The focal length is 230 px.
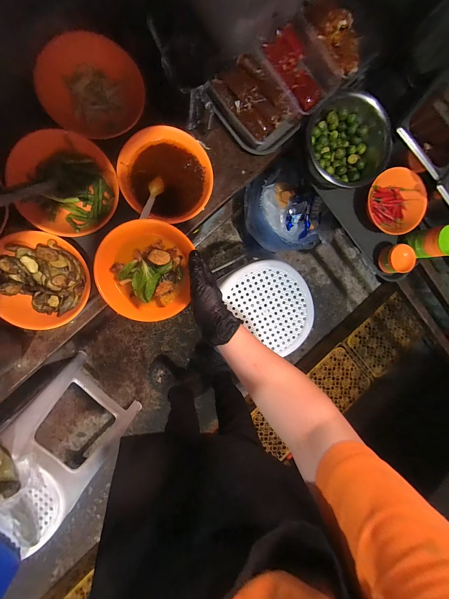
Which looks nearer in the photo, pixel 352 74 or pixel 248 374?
pixel 248 374

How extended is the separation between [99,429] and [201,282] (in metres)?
1.019

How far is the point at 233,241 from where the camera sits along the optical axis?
1.040 meters

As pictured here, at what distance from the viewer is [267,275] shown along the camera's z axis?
61.7 cm

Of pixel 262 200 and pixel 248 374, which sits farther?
pixel 262 200

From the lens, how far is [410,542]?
176 millimetres

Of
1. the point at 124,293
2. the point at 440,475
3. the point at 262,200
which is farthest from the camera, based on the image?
the point at 440,475

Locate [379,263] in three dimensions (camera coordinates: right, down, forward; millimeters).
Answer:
(413, -96, 619)

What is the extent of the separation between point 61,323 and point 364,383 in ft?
3.951

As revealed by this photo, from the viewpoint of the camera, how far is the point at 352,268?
1.199 m

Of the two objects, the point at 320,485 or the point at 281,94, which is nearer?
the point at 320,485

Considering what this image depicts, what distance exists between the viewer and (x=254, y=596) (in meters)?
0.201

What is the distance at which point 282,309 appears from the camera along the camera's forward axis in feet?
2.085

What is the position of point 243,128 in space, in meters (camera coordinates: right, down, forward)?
(0.038, -0.350, 0.477)

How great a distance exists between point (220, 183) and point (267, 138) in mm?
135

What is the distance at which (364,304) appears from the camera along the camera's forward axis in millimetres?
1133

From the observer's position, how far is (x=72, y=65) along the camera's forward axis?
1.334ft

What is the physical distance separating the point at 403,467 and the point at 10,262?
6.141 ft

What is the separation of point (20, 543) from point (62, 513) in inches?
4.19

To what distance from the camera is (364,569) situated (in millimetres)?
184

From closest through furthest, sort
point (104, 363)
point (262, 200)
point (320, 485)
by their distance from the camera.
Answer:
point (320, 485) < point (262, 200) < point (104, 363)

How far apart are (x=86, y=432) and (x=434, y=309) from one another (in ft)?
4.643

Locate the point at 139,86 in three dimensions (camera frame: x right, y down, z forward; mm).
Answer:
(-160, -402, 439)
